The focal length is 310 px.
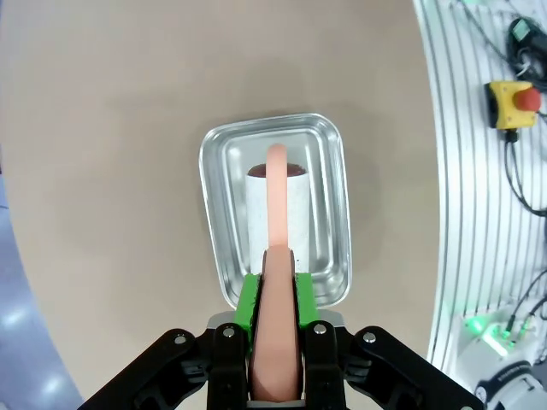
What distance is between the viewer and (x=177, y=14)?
0.290 meters

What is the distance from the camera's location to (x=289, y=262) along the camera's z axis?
150 millimetres

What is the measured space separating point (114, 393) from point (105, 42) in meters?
0.376

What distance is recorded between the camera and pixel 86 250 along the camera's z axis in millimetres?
355

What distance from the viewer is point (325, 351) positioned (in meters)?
0.091

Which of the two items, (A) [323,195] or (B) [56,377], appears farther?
(B) [56,377]

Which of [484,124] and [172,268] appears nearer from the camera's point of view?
[172,268]

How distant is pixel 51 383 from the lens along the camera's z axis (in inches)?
60.47

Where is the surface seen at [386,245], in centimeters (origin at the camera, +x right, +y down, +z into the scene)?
(12.8, 4.1, 33.3)

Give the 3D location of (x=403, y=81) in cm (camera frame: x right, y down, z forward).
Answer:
(14.0, -13.7, 29.3)

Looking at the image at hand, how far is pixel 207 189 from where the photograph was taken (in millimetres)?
274

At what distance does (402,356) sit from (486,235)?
0.517 metres

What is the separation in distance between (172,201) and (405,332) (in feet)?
1.089

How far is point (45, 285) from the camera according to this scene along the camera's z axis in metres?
0.374

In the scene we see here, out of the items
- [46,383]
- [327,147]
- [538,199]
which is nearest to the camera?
[327,147]

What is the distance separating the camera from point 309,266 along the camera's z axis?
340 millimetres

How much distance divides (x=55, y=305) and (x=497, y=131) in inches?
30.74
